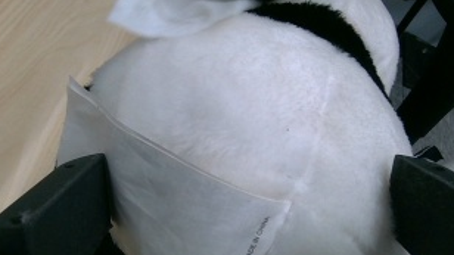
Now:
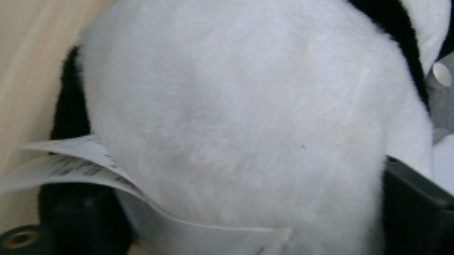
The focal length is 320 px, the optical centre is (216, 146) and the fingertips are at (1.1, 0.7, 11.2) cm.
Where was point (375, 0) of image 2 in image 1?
[331, 29]
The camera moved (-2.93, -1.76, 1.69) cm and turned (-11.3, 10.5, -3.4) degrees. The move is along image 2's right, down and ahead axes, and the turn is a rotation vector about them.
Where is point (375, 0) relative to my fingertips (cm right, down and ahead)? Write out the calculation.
Match in image 1: (331, 29)
Lens distortion: small
Without the rotation = (331, 29) rotated by (11.3, -10.5, 3.4) degrees = (284, -35)
Shift in x = 284 - 375 = -91 px
Pixels from centre = 284 - 216 = 68 px
Depth = (focal length · move right - pixels from centre · move ahead) / shift = (320 · (-2.93) - 68 · 1.69) / (-91) = (-937.6 - 114.92) / (-91) = -1052.52 / (-91) = 11.6 cm
Right of the camera = (x - centre x) · depth / focal length = (375 - 216) · 11.6 / 320 = 5.8 cm
Down from the camera = (y - centre y) · depth / focal length = (0 - 146) · 11.6 / 320 = -5.3 cm
Offset = (right, down, depth) - fingertips = (5.8, -5.3, 11.6) - (1.1, 0.7, 11.2) = (4.7, -6.0, 0.4) cm
Is that point where the fingertips would close? no
